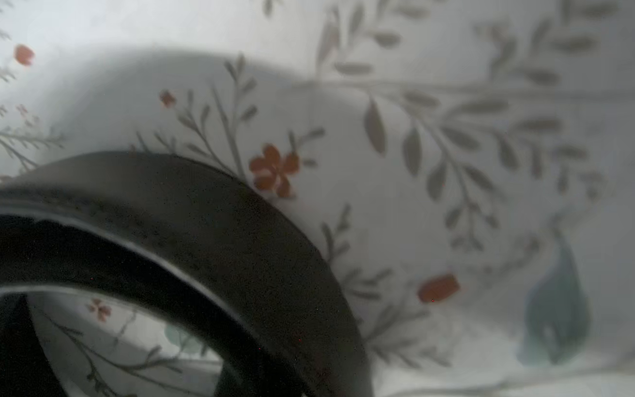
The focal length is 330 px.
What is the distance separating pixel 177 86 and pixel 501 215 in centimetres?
8.0

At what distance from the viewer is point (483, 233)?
0.264 ft

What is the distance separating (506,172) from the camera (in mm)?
75

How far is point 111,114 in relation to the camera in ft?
0.269

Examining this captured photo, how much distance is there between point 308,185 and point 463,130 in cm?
3.5

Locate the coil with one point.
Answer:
(213, 228)

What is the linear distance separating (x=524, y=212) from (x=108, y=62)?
4.13 inches

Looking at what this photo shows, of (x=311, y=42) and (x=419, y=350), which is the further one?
(x=419, y=350)

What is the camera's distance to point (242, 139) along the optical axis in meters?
0.080

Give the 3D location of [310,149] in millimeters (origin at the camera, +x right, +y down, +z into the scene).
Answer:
(-2, -11, 78)

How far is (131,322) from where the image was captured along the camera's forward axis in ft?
0.364

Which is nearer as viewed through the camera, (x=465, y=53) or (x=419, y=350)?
(x=465, y=53)

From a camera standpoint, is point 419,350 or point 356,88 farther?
point 419,350

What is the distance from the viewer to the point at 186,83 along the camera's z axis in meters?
0.076

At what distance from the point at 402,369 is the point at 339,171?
2.19 inches

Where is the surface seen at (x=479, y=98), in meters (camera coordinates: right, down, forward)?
(0.031, -0.019, 0.070)

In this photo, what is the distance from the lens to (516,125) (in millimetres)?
71

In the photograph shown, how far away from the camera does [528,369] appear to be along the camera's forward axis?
0.092m
